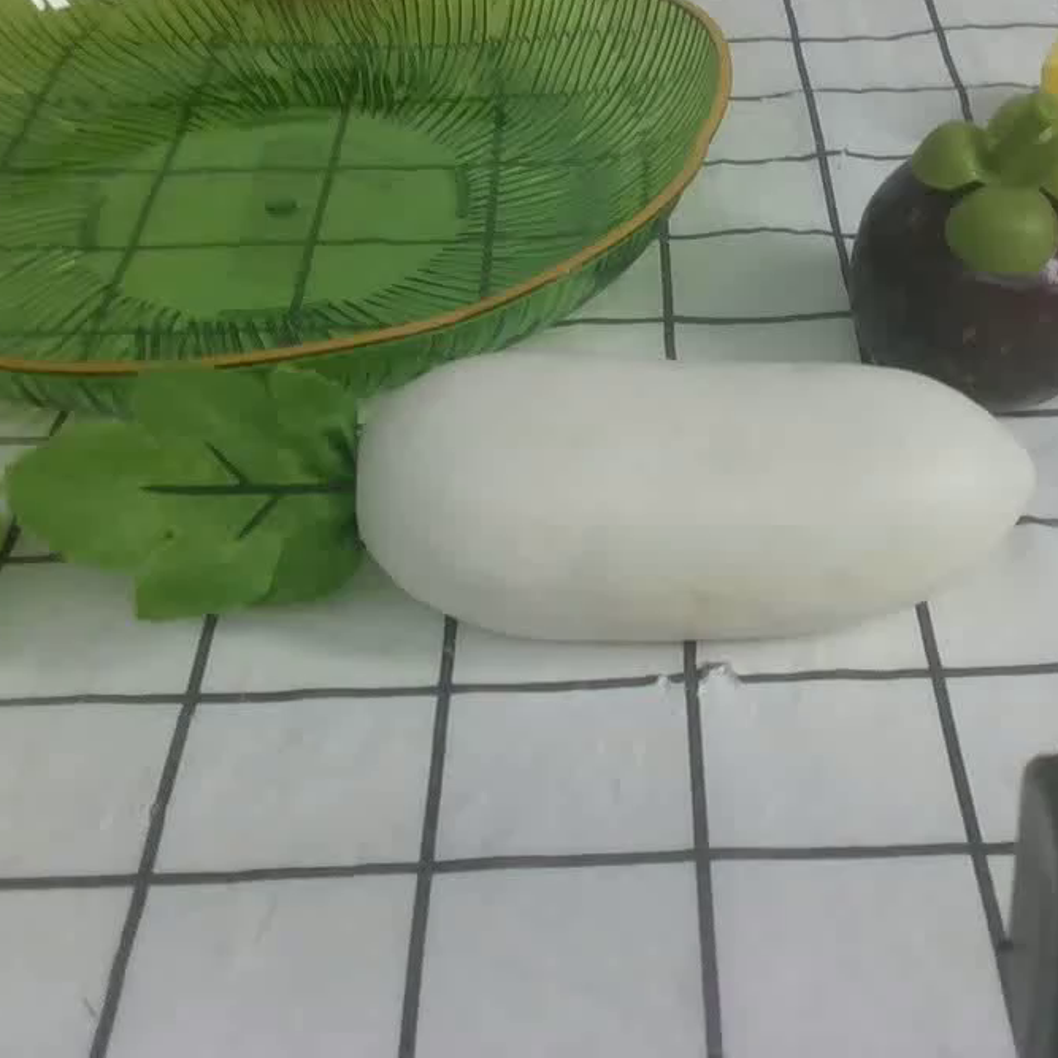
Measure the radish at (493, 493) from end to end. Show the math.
True span ≈ 19.9 cm
Edges: (8, 474), (1018, 514)
Apparent span = sqrt((1018 - 8)^2 + (514 - 474)^2) = 1011 px
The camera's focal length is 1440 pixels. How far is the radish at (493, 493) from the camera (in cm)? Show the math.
Distance from the camera = focal length * true span / apparent span = 1440 * 19.9 / 1011 = 28.3 cm
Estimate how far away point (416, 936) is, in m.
0.240
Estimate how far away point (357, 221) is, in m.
0.406
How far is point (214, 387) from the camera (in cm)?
29.2
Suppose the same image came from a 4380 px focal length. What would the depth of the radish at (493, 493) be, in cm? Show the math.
Distance from the camera = focal length * true span / apparent span = 4380 * 19.9 / 1011 = 86.2 cm
